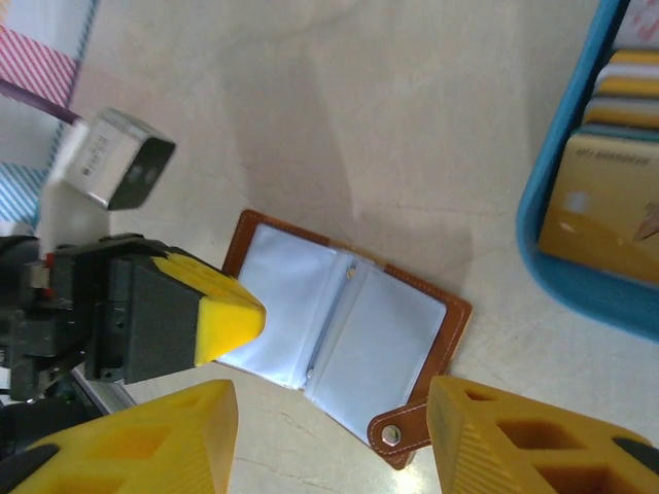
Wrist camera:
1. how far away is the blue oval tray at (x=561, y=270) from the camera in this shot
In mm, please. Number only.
184
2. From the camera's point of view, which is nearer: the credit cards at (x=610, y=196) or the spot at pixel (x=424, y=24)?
credit cards at (x=610, y=196)
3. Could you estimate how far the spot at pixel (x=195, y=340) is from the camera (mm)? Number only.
190
